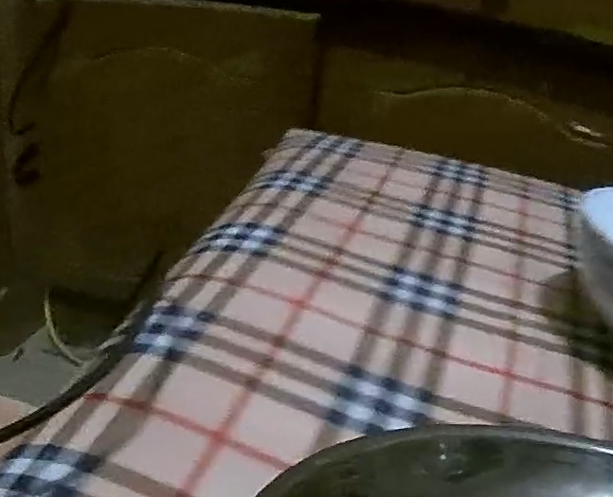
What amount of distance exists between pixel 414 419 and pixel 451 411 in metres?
0.02

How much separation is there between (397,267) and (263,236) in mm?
73

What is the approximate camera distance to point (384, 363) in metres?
0.30

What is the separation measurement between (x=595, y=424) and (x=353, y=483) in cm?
14.6

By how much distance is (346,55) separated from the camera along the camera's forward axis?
71.6 centimetres

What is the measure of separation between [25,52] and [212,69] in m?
0.26

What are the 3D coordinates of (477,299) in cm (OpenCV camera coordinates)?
(8.8, 2.4, 35.9)

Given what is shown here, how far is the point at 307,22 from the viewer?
0.70 meters

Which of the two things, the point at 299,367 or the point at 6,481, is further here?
the point at 299,367

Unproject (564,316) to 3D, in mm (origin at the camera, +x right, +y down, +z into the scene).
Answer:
(136, 32, 358)

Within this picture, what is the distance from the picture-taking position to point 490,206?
1.562 ft

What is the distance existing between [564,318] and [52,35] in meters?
0.69

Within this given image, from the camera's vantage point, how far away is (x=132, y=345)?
0.28 metres

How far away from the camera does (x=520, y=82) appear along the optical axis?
672 mm

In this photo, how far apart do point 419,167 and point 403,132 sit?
20.7 centimetres

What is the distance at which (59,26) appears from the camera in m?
0.79

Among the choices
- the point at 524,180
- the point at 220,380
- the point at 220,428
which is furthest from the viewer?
the point at 524,180

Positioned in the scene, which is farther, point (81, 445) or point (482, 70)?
point (482, 70)

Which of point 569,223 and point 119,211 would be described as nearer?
point 569,223

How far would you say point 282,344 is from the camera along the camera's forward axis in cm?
29.4

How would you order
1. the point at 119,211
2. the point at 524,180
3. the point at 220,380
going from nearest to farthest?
the point at 220,380, the point at 524,180, the point at 119,211

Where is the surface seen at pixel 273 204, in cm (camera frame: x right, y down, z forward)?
(-2.0, -2.7, 42.5)

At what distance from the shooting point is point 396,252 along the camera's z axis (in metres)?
0.39
